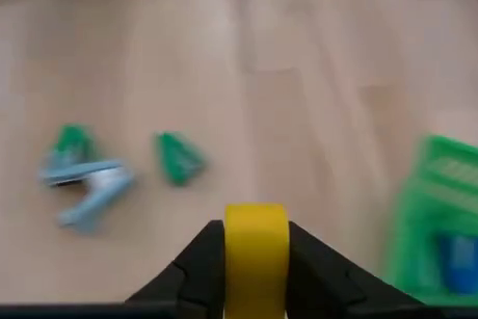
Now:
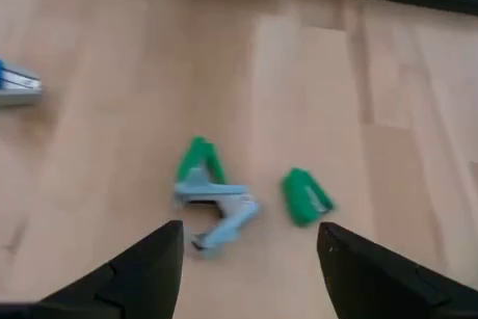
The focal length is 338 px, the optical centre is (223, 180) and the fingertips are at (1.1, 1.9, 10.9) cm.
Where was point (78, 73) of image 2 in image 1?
out of view
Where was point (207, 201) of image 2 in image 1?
[74, 181]
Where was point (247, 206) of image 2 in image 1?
[117, 177]
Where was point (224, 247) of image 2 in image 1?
[96, 219]
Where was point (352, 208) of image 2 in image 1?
[229, 159]
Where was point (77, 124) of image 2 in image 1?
out of view
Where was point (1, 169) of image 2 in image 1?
out of view
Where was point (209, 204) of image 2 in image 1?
[77, 183]
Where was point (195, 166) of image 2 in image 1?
[62, 152]
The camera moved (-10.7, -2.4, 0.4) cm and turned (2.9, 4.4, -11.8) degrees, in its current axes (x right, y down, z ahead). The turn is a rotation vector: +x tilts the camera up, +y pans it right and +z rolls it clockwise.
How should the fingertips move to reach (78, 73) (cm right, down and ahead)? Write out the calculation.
Same point in image 1: out of view, so can't triangulate
Depth by eye ~ 26.2 cm
Right of the camera = (x - centre x) * depth / focal length = (78 - 223) * 26.2 / 338 = -11.2 cm
Down from the camera = (y - centre y) * depth / focal length = (73 - 180) * 26.2 / 338 = -8.3 cm
From the fingertips = (right, down, depth) - fingertips = (-11.2, -8.3, 26.2) - (1.1, 1.9, 10.9) = (-12.3, -10.2, 15.3) cm
Would closing now pinch that exact spot? no
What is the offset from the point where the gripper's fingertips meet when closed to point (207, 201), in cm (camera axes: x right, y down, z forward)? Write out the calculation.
Same point in image 1: (74, 181)
Lens distortion: small
Corrected for the turn = (74, 181) rotated by (-2.9, -4.4, 11.8) degrees = (43, 164)
Shift in x = 43 - 207 = -164 px
Pixels from centre = 43 - 223 = -180 px
Depth = (focal length * move right - pixels from centre * move ahead) / shift = (338 * (-10.7) - (-180) * 0.4) / (-164) = (-3616.6 - (-72)) / (-164) = -3544.6 / (-164) = 21.6 cm
Right of the camera = (x - centre x) * depth / focal length = (207 - 223) * 21.6 / 338 = -1.0 cm
Down from the camera = (y - centre y) * depth / focal length = (201 - 180) * 21.6 / 338 = 1.3 cm
From the fingertips = (right, down, depth) - fingertips = (-1.0, 1.3, 21.6) - (1.1, 1.9, 10.9) = (-2.1, -0.6, 10.7) cm
Would closing now pinch that exact spot? no
